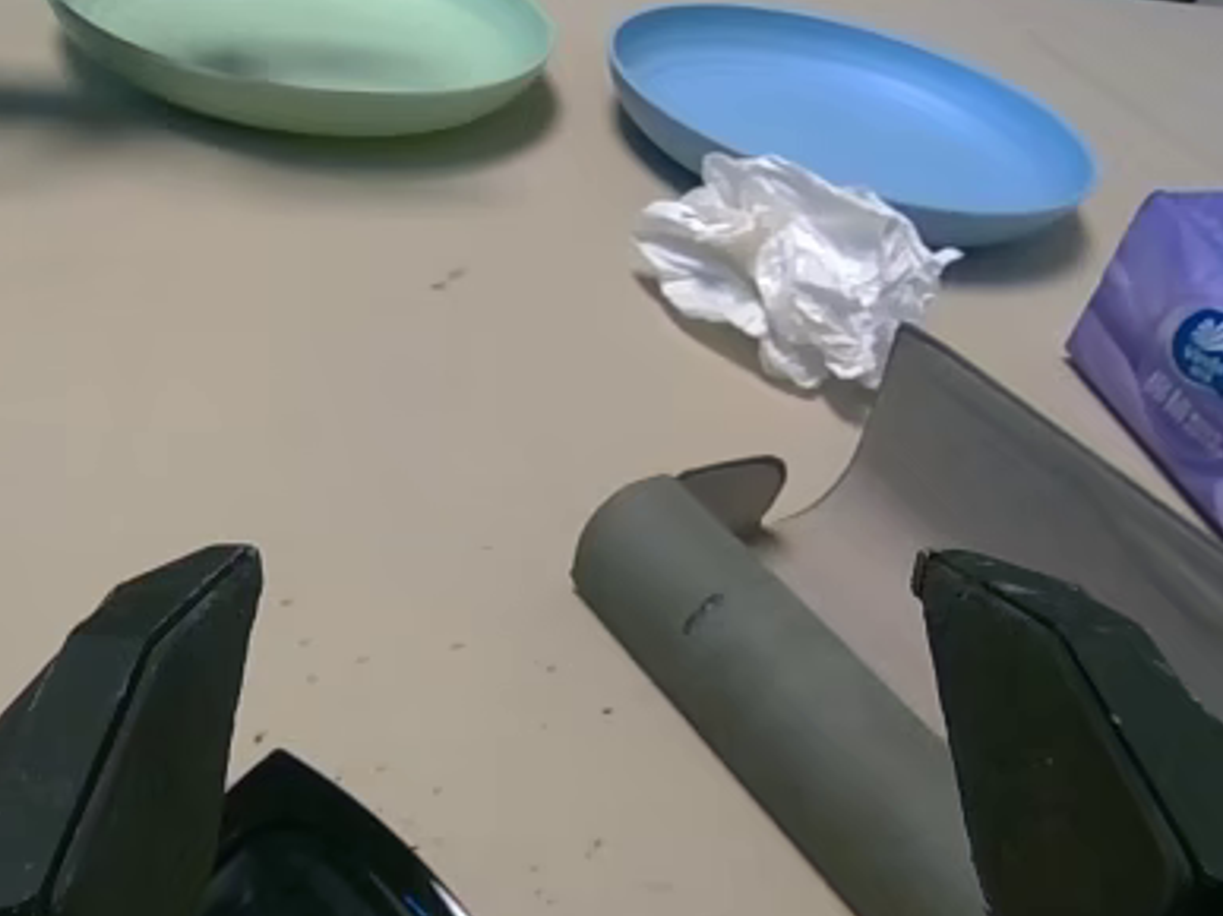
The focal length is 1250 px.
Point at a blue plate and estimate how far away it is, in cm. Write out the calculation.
Pixel: (873, 112)
Endpoints: (610, 47), (1085, 191)
Size in pixels = √((1085 - 610)² + (191 - 47)²) = 496 px
Actual size ≈ 18.7 cm
Distance = focal length · actual size / size in pixels = 1250 · 18.7 / 496 = 47.1 cm
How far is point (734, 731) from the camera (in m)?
0.231
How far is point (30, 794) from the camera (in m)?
0.084
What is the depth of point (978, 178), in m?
0.482
